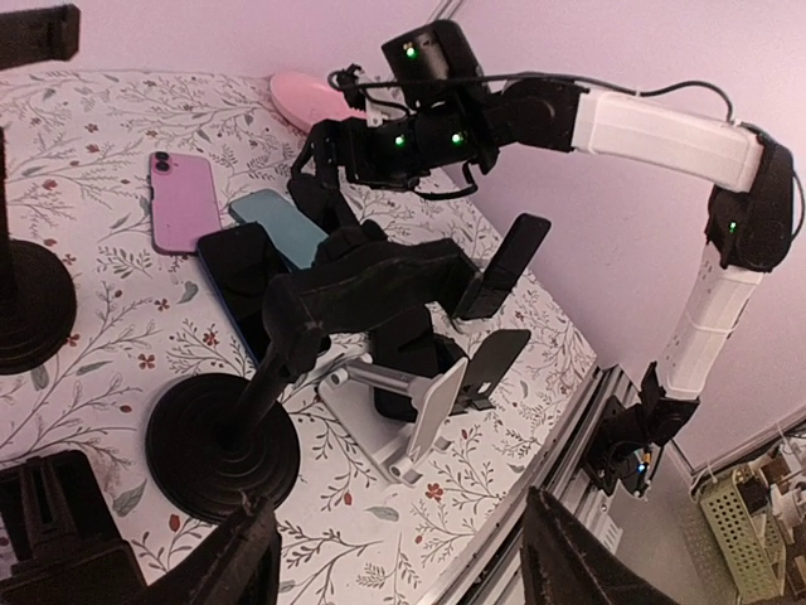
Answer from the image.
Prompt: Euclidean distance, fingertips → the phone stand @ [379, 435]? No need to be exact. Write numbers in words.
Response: twenty-seven centimetres

